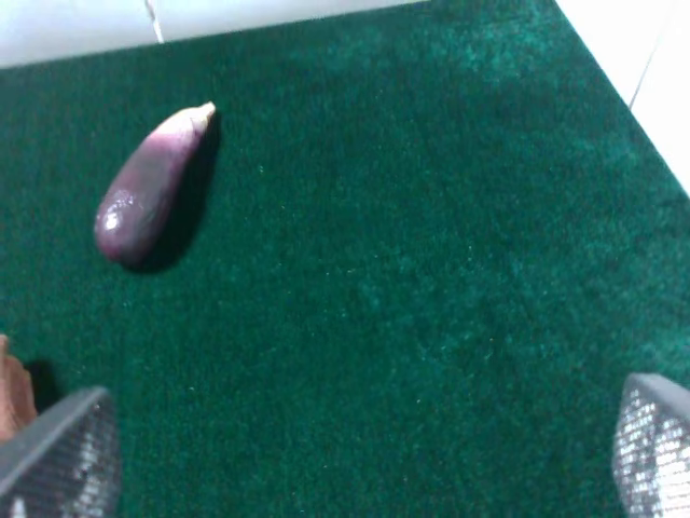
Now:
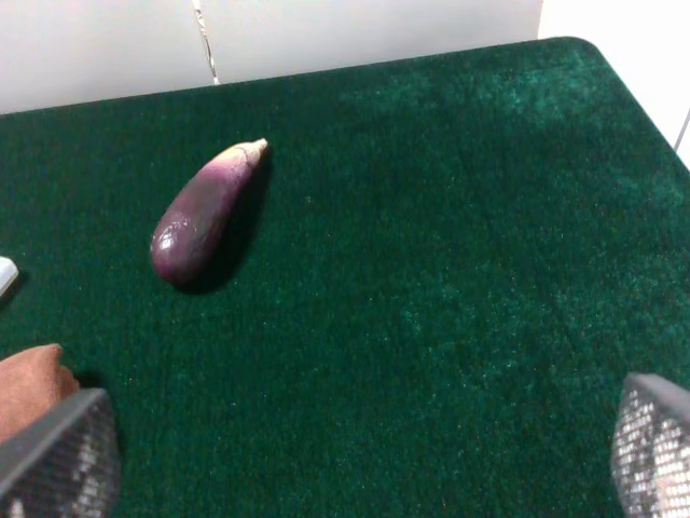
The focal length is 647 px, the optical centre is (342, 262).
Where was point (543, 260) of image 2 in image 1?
[500, 227]
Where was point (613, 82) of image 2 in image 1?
[570, 36]
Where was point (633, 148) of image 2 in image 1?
[588, 107]
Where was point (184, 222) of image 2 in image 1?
[130, 200]
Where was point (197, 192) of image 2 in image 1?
[142, 166]
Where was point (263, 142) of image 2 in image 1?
[210, 108]
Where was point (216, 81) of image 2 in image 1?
[158, 37]
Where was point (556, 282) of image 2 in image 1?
[512, 249]
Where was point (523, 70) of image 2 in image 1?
[478, 24]
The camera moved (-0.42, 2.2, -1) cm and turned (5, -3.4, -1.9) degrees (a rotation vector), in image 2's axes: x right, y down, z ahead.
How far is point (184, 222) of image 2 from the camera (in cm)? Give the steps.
Match in image 1: (130, 200)
Lens distortion: small
Corrected for the turn = (130, 200) rotated by (-5, 3.4, 1.9) degrees = (174, 251)
Parallax in y = 251 - 222 = 29 px
Pixels from centre = 251 - 262 = -11 px
Depth = (focal length * move down - pixels from centre * move ahead) / parallax = (647 * 2.2 - (-11) * (-1)) / 29 = (1423.4 - 11) / 29 = 1412.4 / 29 = 48.7 cm
